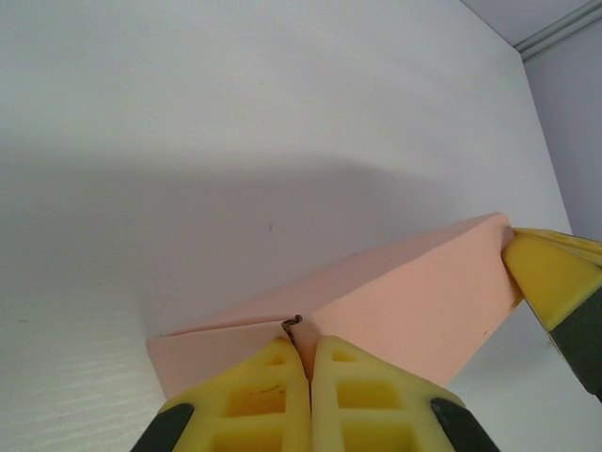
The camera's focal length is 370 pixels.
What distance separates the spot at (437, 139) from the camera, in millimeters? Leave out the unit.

371

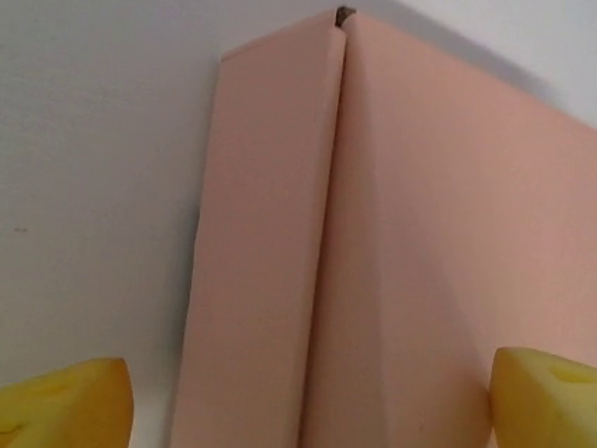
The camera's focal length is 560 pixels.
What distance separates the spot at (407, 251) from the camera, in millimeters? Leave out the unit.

92

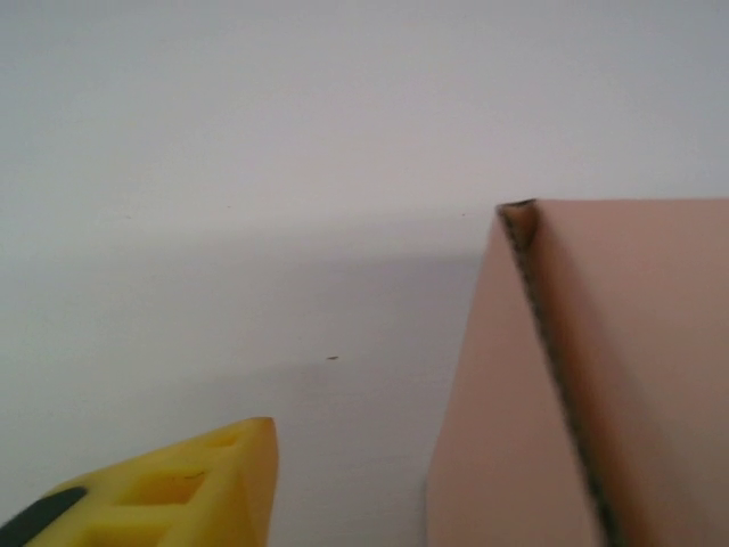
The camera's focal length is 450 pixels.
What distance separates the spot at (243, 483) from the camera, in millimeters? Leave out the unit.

73

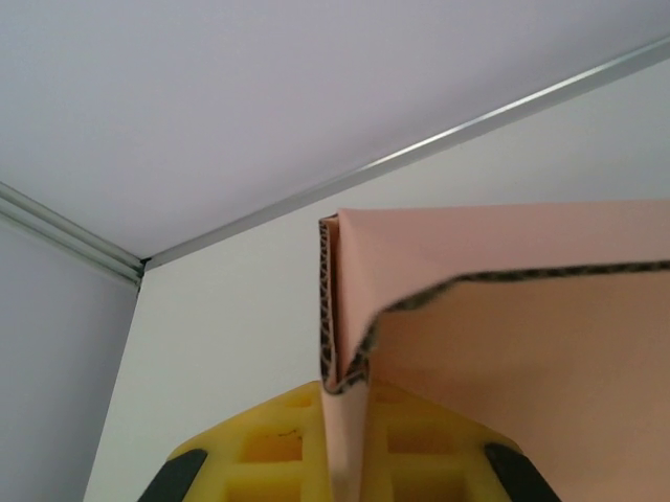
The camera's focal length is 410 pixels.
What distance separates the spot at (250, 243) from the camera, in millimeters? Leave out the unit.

551

